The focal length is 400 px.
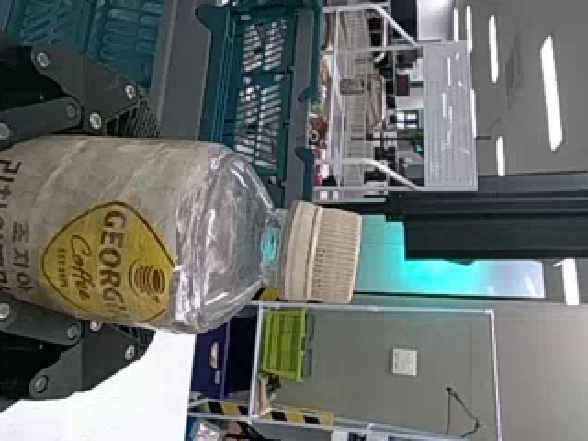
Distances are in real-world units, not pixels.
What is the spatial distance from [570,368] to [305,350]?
1.282 metres

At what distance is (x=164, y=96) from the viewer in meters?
0.314

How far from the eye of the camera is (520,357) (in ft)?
6.331

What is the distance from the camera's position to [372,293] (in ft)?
7.336

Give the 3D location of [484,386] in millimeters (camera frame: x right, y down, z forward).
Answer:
(950, 830, 1946)

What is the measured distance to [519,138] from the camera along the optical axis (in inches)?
206.31

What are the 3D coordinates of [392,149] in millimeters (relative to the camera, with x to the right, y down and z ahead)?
(2335, -1677, 9364)

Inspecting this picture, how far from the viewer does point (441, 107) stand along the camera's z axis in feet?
5.316

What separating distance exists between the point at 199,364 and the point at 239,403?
373mm

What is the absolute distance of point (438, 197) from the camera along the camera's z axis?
4.938 ft

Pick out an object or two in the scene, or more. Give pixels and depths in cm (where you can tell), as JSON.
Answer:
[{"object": "basket", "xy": [261, 87], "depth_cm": 63.8}, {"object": "coffee bottle", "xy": [215, 239]}]

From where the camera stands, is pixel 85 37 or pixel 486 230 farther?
pixel 486 230

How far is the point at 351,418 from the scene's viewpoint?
207.4 cm

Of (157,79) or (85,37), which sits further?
(85,37)

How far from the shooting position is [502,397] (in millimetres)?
1913

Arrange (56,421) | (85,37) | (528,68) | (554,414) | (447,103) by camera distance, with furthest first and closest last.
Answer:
(528,68)
(554,414)
(447,103)
(56,421)
(85,37)

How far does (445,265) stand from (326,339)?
77.5 cm

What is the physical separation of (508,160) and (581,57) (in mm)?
2291
